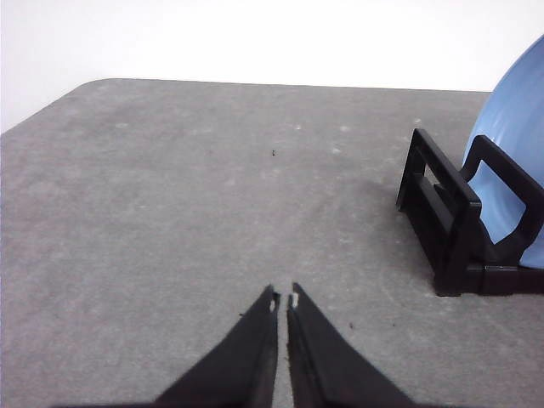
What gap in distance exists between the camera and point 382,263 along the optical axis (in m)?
0.307

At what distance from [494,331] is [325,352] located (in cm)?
22.0

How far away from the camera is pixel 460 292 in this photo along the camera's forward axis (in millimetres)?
278

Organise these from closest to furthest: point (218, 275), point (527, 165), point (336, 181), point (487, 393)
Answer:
1. point (487, 393)
2. point (218, 275)
3. point (527, 165)
4. point (336, 181)

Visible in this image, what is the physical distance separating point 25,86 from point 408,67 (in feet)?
2.281

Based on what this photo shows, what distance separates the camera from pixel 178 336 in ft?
0.809

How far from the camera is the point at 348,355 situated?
3.22 inches

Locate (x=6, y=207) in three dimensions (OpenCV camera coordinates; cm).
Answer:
(-25.8, 0.4, 36.2)

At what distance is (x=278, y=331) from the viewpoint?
0.103 meters

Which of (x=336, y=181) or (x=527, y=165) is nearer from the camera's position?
(x=527, y=165)

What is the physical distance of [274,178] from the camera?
0.419 metres

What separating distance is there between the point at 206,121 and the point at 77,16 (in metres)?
0.326

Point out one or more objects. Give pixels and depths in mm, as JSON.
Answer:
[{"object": "black rack", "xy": [450, 223], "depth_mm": 278}]

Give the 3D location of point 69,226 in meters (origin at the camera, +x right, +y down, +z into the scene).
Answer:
(-0.187, 0.020, 0.339)

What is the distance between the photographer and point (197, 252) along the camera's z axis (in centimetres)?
31.5

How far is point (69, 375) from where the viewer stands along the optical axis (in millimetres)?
223

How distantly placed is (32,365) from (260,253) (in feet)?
0.540

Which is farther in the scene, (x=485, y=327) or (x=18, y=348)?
(x=485, y=327)
